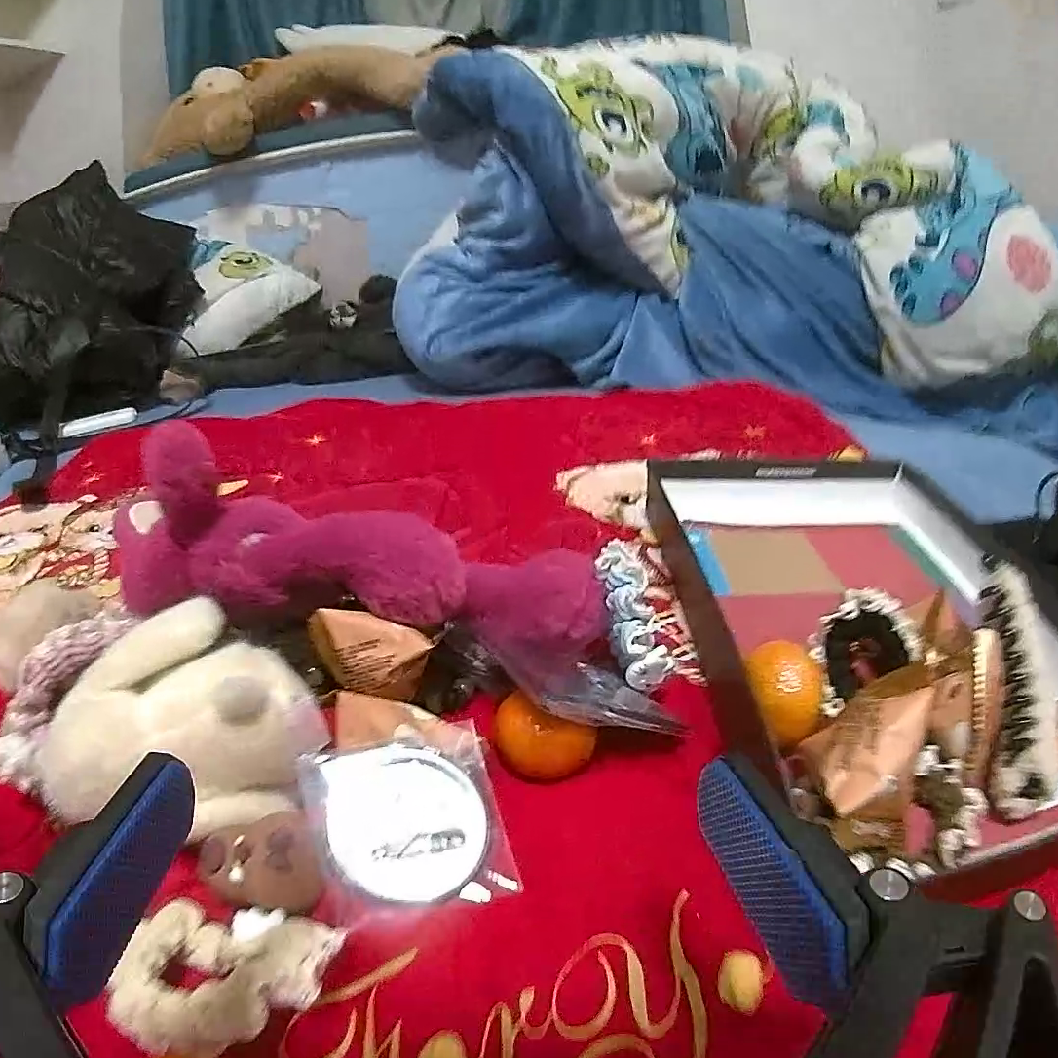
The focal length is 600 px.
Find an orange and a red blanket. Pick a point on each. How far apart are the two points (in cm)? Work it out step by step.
Orange: at (546, 736), depth ≈ 20.5 cm
Red blanket: at (604, 1042), depth ≈ 12.1 cm
Gap in the image plane ≈ 6.9 cm
Depth gap = 20.5 - 12.1 = 8.4 cm
Distance = sqrt(gap in the image plane^2 + depth gap^2) = sqrt(6.9^2 + 8.4^2) = 10.9 cm
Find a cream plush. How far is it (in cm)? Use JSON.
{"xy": [195, 721], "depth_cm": 19.2}
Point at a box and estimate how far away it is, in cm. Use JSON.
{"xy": [789, 492], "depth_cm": 36.7}
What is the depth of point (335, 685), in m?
0.253
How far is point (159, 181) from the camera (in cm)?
107.9
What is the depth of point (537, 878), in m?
0.177
